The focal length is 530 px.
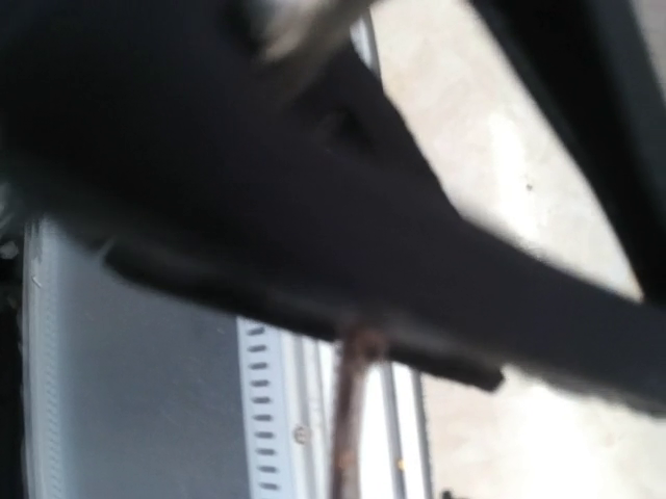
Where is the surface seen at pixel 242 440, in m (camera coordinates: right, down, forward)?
(-0.055, 0.124, 0.332)

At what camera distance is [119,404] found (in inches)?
17.58

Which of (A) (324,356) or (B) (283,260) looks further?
(A) (324,356)

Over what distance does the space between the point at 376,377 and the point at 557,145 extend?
0.479 ft

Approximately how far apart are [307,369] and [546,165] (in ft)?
0.563

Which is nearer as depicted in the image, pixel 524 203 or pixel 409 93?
pixel 524 203

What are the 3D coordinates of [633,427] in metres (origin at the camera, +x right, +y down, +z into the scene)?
(0.121, 0.071, 0.187)

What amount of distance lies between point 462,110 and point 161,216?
0.235m

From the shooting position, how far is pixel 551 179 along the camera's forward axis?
0.221 meters

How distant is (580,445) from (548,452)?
0.014 metres

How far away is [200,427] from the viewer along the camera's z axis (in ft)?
1.194

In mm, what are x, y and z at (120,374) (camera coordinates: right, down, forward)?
(-185, 111, 449)

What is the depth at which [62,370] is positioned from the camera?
0.538 m

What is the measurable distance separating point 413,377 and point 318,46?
22.2cm

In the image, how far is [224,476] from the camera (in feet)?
1.121

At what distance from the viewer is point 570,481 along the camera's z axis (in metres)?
0.201

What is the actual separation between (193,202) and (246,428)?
1.030ft

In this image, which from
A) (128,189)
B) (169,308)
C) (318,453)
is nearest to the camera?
(128,189)

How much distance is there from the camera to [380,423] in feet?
0.878

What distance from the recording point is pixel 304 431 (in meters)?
0.297

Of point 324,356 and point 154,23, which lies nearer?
point 154,23

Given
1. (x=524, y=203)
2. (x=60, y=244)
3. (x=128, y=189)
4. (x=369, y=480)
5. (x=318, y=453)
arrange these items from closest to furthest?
(x=128, y=189)
(x=524, y=203)
(x=369, y=480)
(x=318, y=453)
(x=60, y=244)

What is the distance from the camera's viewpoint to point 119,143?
0.042 m
